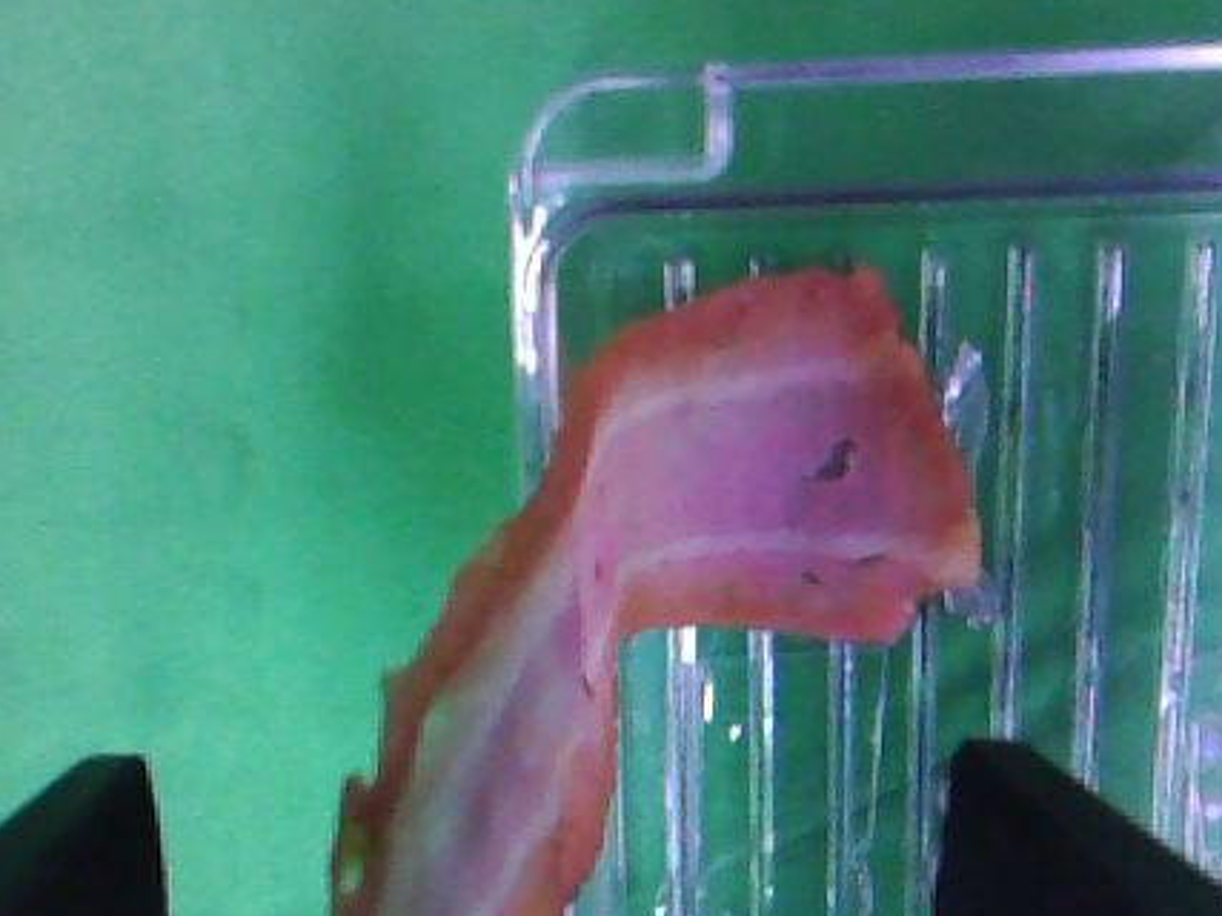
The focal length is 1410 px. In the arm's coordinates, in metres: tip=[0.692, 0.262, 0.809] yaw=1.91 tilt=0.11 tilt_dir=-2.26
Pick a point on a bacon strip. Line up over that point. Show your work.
Bacon strip: at (622, 599)
Going straight down, the gripper lands at: (547, 800)
Gap right in the picture: about 0.008 m
Gap up in the picture: about -0.002 m
Picture right, in the arm's axes = (cos(yaw), sin(yaw)) = (cos(1.91), sin(1.91)) = (-0.333, 0.943)
Picture up, in the arm's axes = (-sin(yaw), cos(yaw)) = (-0.943, -0.333)
Move = gap right * picture right + gap up * picture up = 0.008 * (-0.333, 0.943) + (-0.002) * (-0.943, -0.333) = (-0.001, 0.008) m
New position = tip + move = (0.692, 0.262) + (-0.001, 0.008) = (0.691, 0.270) m
Length of the move = sqrt((-0.001)^2 + 0.008^2) = 0.008 m
Lined up before moving (within 0.02 m)? 0.008 < 0.02, so yes
